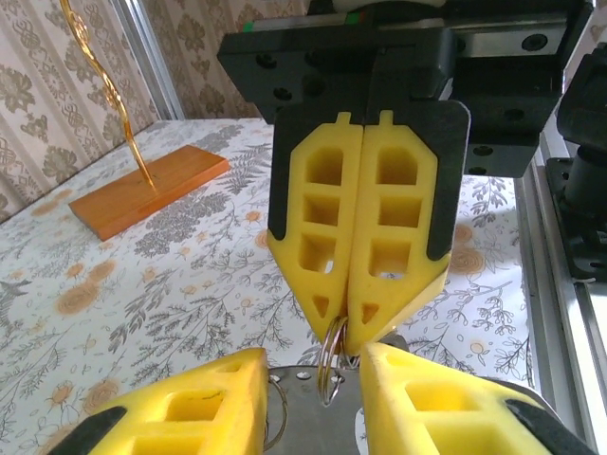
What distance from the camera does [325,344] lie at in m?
0.099

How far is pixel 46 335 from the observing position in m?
0.360

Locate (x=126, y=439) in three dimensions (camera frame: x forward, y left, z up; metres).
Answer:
(0.057, 0.028, -0.033)

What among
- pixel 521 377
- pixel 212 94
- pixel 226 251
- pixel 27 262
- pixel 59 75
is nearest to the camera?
pixel 521 377

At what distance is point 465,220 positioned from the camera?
0.394 m

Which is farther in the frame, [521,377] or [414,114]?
[521,377]

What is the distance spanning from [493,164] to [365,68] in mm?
66

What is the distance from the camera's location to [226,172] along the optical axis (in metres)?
0.574

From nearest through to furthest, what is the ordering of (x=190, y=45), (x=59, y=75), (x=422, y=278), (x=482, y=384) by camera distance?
1. (x=482, y=384)
2. (x=422, y=278)
3. (x=59, y=75)
4. (x=190, y=45)

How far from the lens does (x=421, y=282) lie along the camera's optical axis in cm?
9.5

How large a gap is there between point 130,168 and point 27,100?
18.3cm

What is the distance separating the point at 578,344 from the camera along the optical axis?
0.880 ft

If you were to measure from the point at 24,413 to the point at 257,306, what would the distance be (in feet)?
0.667

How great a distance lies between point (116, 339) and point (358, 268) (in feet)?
1.059

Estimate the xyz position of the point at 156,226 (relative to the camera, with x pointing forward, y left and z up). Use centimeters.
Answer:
(48.4, 19.8, 0.3)

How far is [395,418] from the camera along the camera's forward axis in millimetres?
60

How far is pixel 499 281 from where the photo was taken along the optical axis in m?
0.324

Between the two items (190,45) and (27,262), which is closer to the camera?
(27,262)

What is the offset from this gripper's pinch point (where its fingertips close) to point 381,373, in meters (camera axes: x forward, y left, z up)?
(-0.020, -0.013, 0.005)

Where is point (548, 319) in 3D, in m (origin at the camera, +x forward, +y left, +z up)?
(0.291, -0.193, -0.073)

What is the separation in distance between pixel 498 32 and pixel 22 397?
1.339 ft

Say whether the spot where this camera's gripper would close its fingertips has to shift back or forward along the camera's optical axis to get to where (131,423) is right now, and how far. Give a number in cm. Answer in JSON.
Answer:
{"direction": "back", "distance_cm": 3.3}

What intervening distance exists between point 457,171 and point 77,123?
0.765 m

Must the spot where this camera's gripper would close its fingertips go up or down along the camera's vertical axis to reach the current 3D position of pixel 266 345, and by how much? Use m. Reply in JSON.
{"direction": "down", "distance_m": 0.064}

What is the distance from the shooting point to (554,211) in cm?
38.2

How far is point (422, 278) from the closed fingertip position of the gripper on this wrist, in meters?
0.035

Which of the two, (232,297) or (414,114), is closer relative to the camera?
(414,114)
